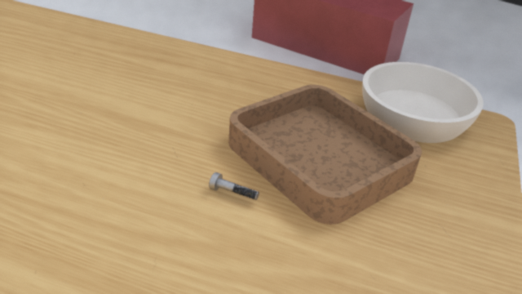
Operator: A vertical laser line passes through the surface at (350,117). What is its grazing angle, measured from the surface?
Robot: 0°
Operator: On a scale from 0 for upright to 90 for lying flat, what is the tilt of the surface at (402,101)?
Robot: 90°
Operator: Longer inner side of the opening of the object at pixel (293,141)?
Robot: 4 inches
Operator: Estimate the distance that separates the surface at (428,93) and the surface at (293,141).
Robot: 6 inches
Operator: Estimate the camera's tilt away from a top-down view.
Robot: 54°
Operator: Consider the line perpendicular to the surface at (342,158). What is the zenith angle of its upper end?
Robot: 0°
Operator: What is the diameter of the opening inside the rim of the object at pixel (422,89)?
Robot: 3 inches
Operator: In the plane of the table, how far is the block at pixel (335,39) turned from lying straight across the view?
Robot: 31°
